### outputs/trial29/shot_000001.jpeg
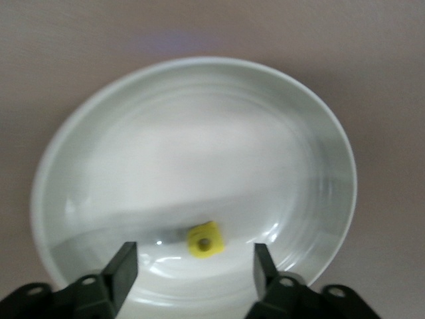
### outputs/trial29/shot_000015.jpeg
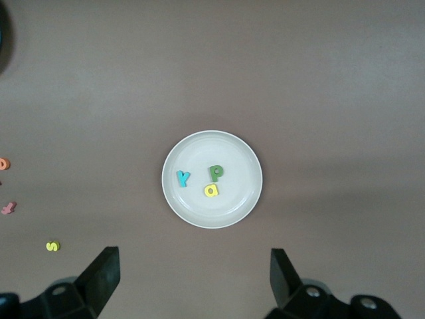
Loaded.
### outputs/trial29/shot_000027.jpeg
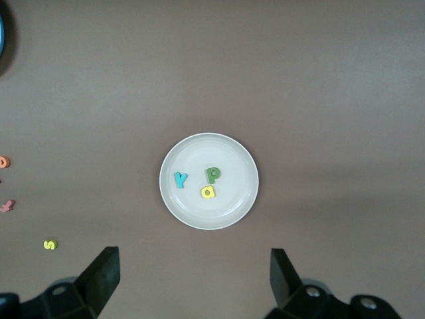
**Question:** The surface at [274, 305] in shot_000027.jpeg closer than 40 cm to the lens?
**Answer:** no

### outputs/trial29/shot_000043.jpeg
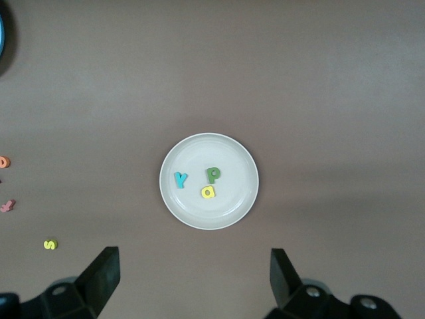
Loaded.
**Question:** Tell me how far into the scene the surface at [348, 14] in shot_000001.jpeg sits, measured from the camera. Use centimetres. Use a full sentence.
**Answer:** Along the camera's viewing axis, the surface at [348, 14] in shot_000001.jpeg is 15.1 cm out.

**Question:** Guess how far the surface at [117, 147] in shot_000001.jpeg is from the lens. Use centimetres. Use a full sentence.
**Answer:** The surface at [117, 147] in shot_000001.jpeg lies at roughly 15.0 cm from the camera.

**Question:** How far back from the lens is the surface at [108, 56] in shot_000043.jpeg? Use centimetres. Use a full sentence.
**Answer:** Seen from the camera, the surface at [108, 56] in shot_000043.jpeg lies at a depth of 50.7 cm.

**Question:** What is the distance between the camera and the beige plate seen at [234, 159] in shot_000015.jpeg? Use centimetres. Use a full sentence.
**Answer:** From where the picture was taken, the beige plate seen at [234, 159] in shot_000015.jpeg is about 51.4 cm away.

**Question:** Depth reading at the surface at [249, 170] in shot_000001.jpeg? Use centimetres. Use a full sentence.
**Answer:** The surface at [249, 170] in shot_000001.jpeg lies at roughly 17.3 cm from the camera.

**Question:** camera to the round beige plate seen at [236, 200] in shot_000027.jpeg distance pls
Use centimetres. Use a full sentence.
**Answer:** Looking through the camera, the round beige plate seen at [236, 200] in shot_000027.jpeg is about 53.2 cm away.

